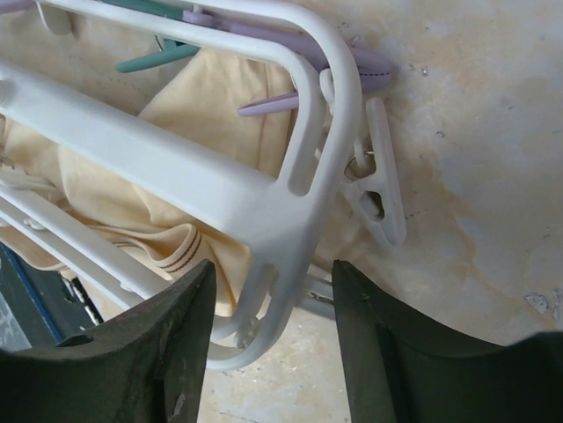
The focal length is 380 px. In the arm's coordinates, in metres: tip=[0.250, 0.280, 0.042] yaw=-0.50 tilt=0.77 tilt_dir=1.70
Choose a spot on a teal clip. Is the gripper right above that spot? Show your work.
Teal clip: at (158, 57)
Where the gripper would land: (276, 266)
Gap right in the image ≈ -0.069 m
Gap up in the image ≈ 0.081 m
Image right, in the arm's axes = (cos(yaw), sin(yaw)) = (cos(-0.50), sin(-0.50)) = (0.878, -0.479)
Image up, in the arm's axes = (-sin(yaw), cos(yaw)) = (0.479, 0.878)
Move = gap right × image right + gap up × image up = -0.069 × (0.878, -0.479) + 0.081 × (0.479, 0.878) = (-0.022, 0.104) m
Target = tip + move = (0.250, 0.280) + (-0.022, 0.104) = (0.228, 0.384) m
Length of the move = √((-0.022)² + 0.104²) = 0.106 m
Lined up (within 0.02 m)? 0.106 ≥ 0.02, so no
